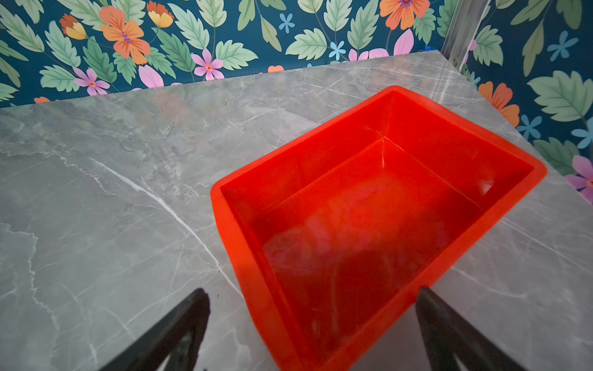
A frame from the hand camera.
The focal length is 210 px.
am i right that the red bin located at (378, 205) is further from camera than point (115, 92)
no

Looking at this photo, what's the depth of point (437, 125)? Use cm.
roughly 18.2 cm

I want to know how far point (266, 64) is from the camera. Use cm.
roughly 40.8 cm

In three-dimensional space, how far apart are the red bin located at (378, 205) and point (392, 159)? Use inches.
roughly 2.3 in

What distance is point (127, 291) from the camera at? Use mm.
roughly 175 mm

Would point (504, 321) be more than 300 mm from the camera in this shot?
no

